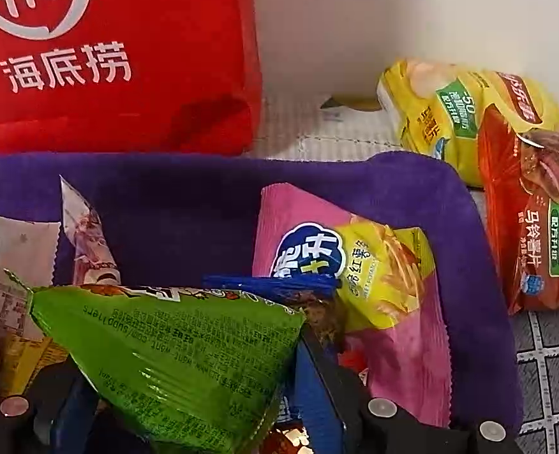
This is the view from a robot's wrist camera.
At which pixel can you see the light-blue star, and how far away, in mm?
No light-blue star in view.
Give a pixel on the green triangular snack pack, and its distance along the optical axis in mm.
(171, 352), 84 millimeters
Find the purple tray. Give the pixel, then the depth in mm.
(472, 306), 165 millimeters
